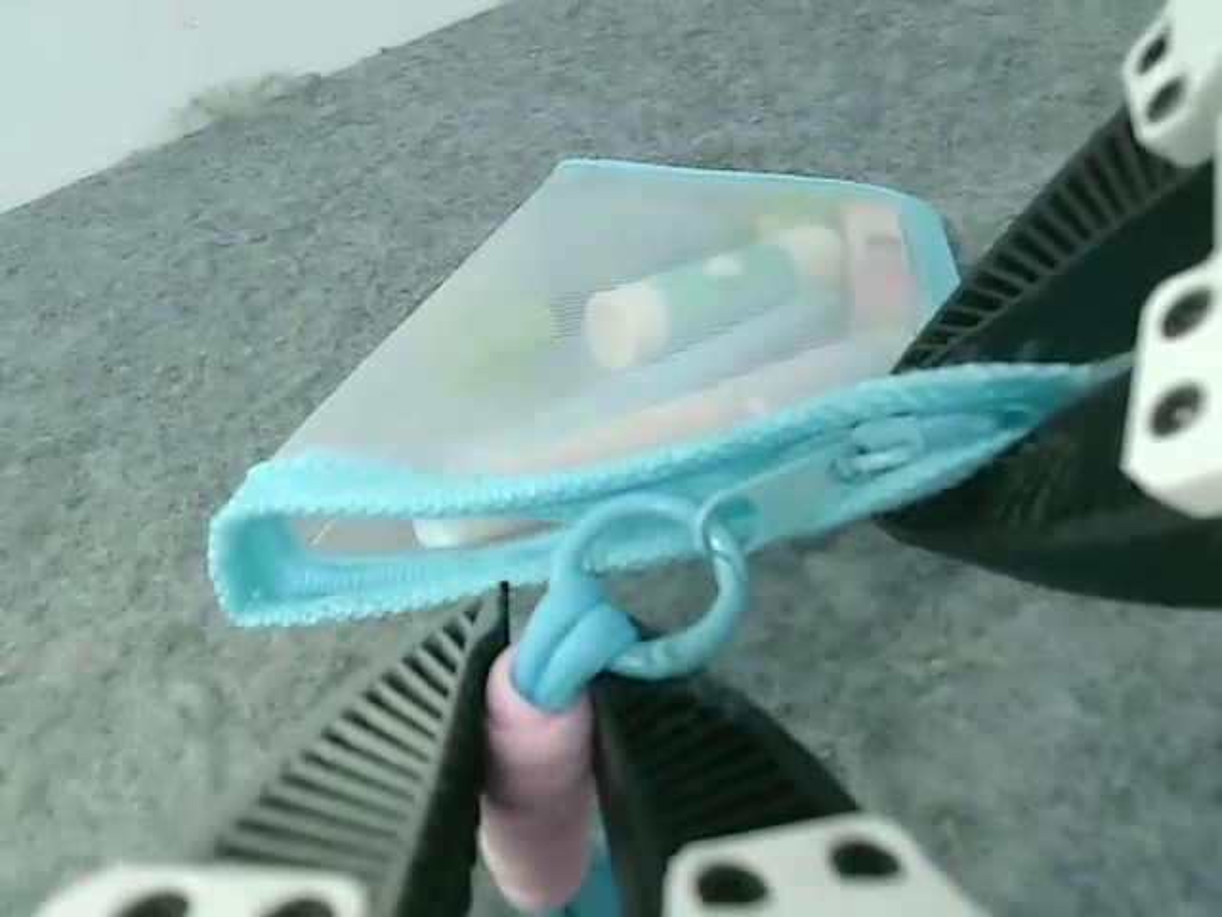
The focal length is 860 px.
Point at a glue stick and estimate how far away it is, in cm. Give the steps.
Position in the image: (663, 310)
Edges: (587, 338), (843, 253)
Size in pixels = sqrt((843 - 587)^2 + (338 - 253)^2) = 270 px
Actual size: about 7.5 cm
Distance = focal length * actual size / size in pixels = 860 * 7.5 / 270 = 23.9 cm
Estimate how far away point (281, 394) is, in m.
0.259
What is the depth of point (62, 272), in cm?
31.8
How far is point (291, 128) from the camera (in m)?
0.351
